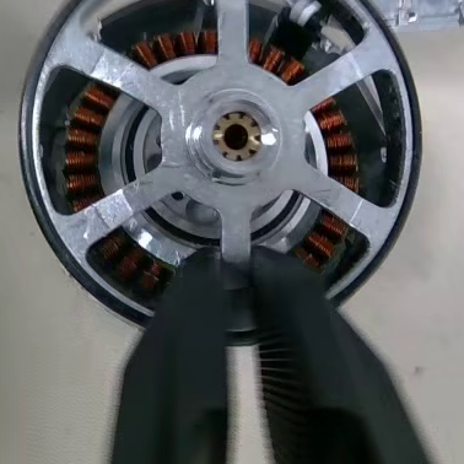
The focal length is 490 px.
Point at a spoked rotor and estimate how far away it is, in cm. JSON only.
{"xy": [192, 111], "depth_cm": 8.9}
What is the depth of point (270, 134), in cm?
9.0
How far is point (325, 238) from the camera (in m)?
0.108
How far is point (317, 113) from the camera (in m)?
0.113
